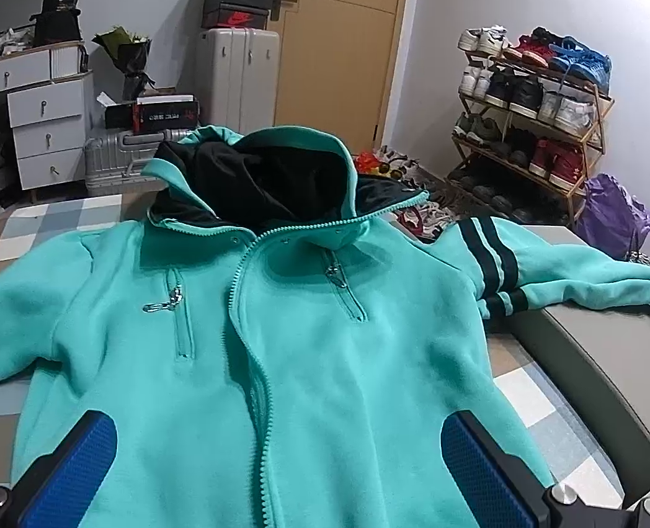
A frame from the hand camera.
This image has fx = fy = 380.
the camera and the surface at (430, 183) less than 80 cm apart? no
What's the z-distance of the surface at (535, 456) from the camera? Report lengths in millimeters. I'd say 199 mm.
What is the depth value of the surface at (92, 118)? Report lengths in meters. Somewhere near 1.236 m.
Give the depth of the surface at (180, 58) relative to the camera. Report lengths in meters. Roughly 1.552 m.
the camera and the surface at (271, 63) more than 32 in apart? yes
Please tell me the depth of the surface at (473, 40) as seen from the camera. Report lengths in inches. Depth: 50.3 in.
